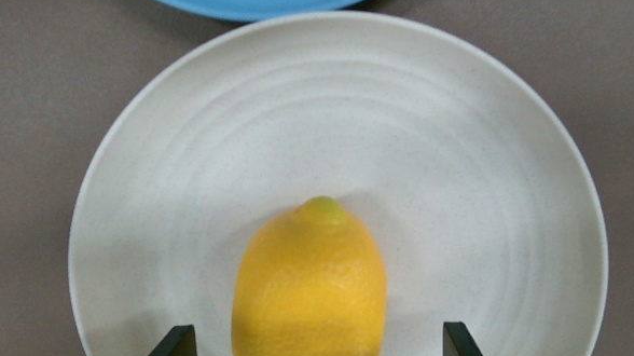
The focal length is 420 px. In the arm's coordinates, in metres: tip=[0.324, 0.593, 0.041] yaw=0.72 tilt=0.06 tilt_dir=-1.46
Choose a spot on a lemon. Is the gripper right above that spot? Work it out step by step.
Lemon: pixel (309, 312)
Where the gripper would land: (320, 330)
Gap right in the image ≈ -0.002 m
Gap up in the image ≈ 0.015 m
Image right, in the arm's axes = (cos(yaw), sin(yaw)) = (cos(0.72), sin(0.72)) = (0.752, 0.659)
Image up, in the arm's axes = (-sin(yaw), cos(yaw)) = (-0.659, 0.752)
Move = gap right * image right + gap up * image up = -0.002 * (0.752, 0.659) + 0.015 * (-0.659, 0.752) = (-0.011, 0.010) m
Goal = tip + move = (0.324, 0.593) + (-0.011, 0.010) = (0.313, 0.603) m
Length of the move = sqrt((-0.011)^2 + 0.010^2) = 0.015 m
Lined up (within 0.02 m)? 0.015 < 0.02, so yes
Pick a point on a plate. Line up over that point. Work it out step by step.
Plate: pixel (465, 178)
Where the gripper would land: (320, 330)
Gap right in the image ≈ 0.060 m
Gap up in the image ≈ 0.056 m
Image right, in the arm's axes = (cos(yaw), sin(yaw)) = (cos(0.72), sin(0.72)) = (0.752, 0.659)
Image up, in the arm's axes = (-sin(yaw), cos(yaw)) = (-0.659, 0.752)
Move = gap right * image right + gap up * image up = 0.060 * (0.752, 0.659) + 0.056 * (-0.659, 0.752) = (0.008, 0.082) m
Goal = tip + move = (0.324, 0.593) + (0.008, 0.082) = (0.332, 0.675) m
Length of the move = sqrt(0.008^2 + 0.082^2) = 0.082 m
Lined up already (within 0.02 m)? 0.082 >= 0.02, so no
